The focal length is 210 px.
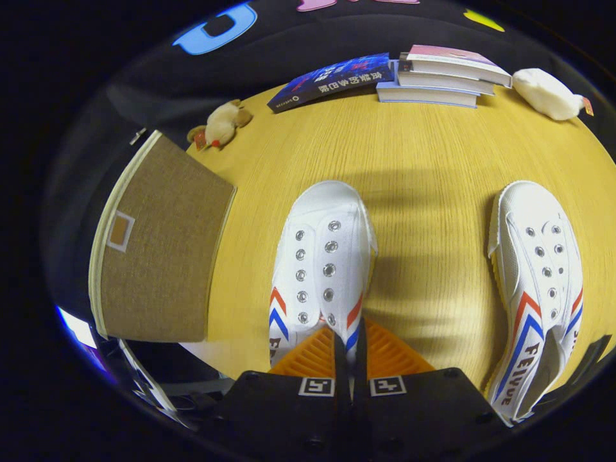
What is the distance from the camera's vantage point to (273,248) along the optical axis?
236 mm

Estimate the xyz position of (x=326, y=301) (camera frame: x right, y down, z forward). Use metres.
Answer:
(0.010, 0.052, 0.129)

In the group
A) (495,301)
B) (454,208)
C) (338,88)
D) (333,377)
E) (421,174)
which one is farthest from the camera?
(338,88)

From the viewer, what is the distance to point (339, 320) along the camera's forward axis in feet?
0.39

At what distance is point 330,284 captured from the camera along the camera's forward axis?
132 mm

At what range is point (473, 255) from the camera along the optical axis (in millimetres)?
137

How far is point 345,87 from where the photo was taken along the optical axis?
11.36 inches

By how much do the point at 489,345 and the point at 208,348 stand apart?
32.7cm

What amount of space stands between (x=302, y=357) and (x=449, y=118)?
0.35 meters

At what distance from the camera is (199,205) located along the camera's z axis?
0.26 meters

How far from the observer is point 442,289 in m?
0.14

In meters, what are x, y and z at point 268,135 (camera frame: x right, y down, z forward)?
(-0.086, -0.213, 0.371)

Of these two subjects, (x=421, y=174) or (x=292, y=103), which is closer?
(x=421, y=174)

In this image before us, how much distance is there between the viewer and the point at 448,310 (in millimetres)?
131

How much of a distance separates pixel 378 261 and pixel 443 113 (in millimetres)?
268

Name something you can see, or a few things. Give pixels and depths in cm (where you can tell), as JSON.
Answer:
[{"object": "brown fabric storage box", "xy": [158, 250]}, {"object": "dark blue book", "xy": [334, 80]}, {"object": "yellow wooden table", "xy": [430, 167], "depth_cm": 19.2}]

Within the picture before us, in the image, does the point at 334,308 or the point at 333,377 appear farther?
the point at 334,308

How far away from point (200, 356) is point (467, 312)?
1.131ft
